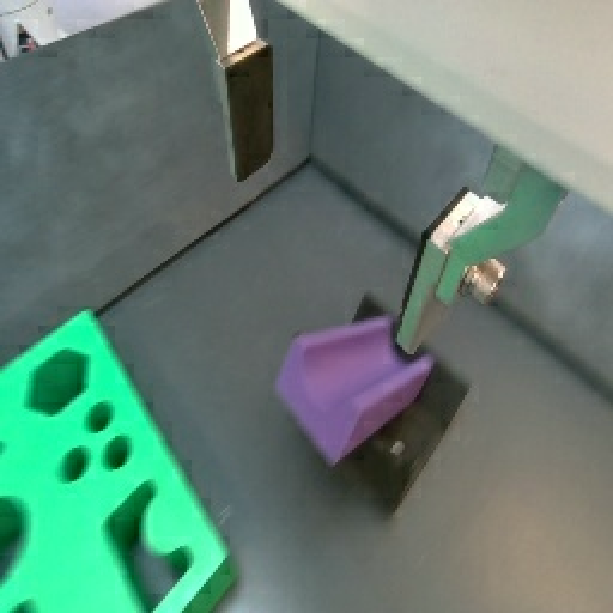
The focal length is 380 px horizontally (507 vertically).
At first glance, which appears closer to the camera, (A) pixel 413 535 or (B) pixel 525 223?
(B) pixel 525 223

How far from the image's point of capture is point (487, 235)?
0.311 ft

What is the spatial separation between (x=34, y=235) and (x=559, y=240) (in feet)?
1.799

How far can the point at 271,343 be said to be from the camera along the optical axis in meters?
0.402

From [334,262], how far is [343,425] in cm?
25.0

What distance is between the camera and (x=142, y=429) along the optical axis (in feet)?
0.979

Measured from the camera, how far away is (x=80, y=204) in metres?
0.405

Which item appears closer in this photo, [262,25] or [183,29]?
[183,29]

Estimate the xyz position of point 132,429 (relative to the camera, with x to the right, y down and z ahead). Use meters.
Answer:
(-0.133, 0.072, 0.298)

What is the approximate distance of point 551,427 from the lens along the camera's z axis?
352 mm

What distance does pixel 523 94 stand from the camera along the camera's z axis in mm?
61

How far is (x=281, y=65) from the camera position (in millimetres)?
528

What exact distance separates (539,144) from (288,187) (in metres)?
0.488

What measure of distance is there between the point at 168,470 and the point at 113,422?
0.060 metres

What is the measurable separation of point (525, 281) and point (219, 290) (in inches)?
13.47

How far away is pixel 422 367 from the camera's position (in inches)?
12.87

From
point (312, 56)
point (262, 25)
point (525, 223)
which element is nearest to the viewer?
point (525, 223)

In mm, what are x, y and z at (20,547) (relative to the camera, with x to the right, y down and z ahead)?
(-224, 143, 298)

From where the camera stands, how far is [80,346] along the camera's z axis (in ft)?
1.112

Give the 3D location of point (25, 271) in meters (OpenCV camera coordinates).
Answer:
(-0.281, -0.029, 0.381)

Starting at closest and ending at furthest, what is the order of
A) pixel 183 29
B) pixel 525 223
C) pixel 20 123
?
pixel 525 223 < pixel 20 123 < pixel 183 29

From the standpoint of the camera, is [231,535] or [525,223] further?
[231,535]

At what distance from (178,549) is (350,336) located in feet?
0.562
